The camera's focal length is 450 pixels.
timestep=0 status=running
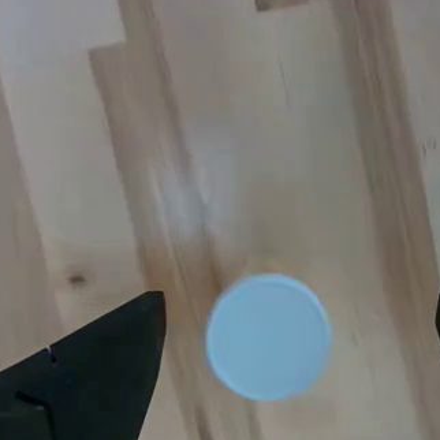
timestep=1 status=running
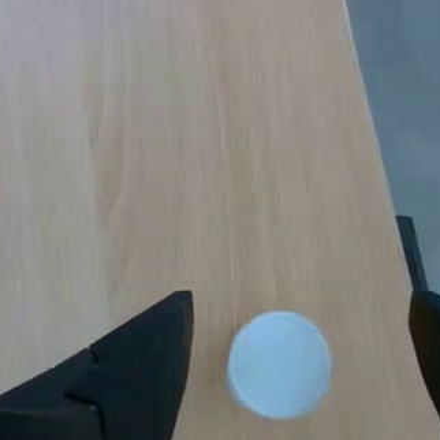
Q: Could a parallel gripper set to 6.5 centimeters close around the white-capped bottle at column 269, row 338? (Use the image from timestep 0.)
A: Yes.
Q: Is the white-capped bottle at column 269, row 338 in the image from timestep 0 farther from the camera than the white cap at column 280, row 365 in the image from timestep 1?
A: No.
